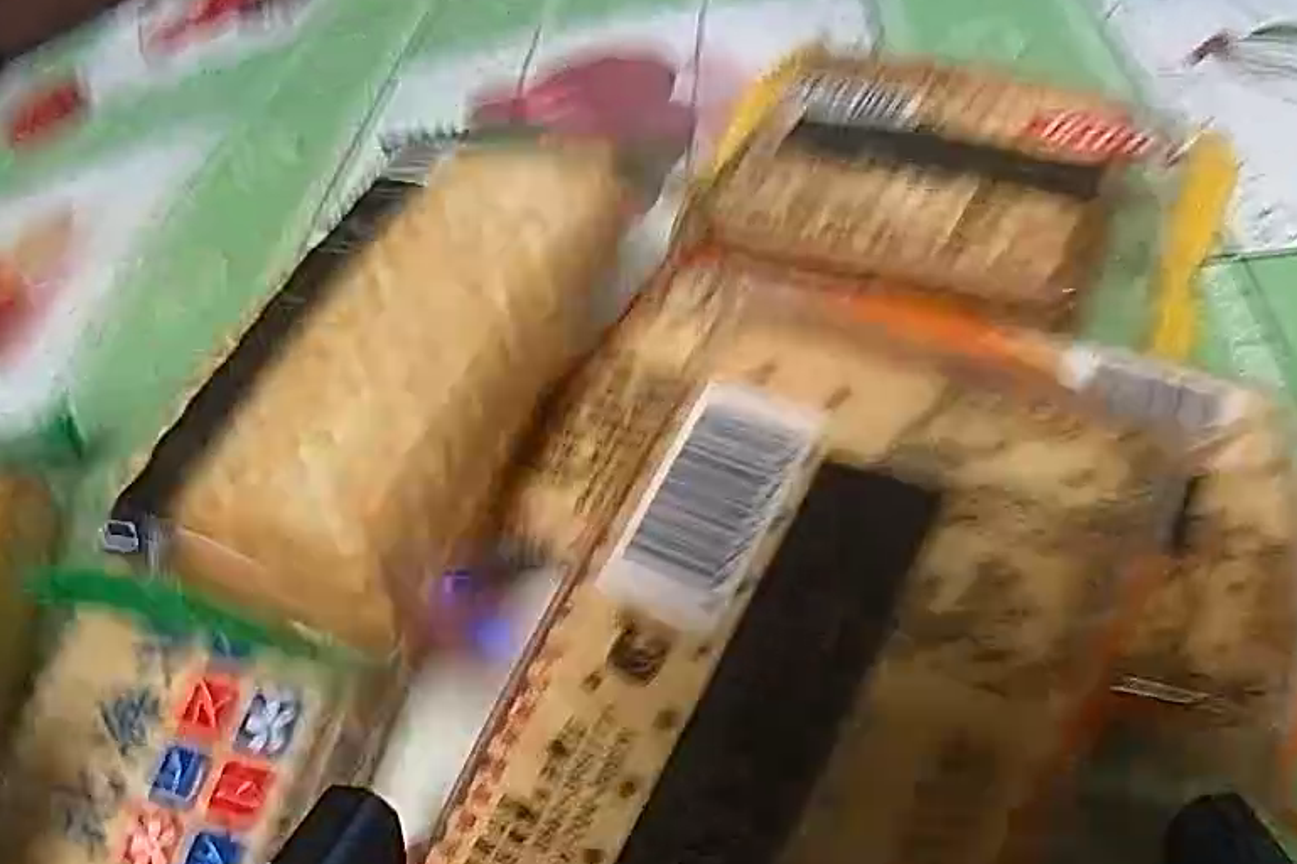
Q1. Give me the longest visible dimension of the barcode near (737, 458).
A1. 1in.

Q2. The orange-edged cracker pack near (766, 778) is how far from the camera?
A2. 4in.

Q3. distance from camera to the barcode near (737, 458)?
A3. 4in.

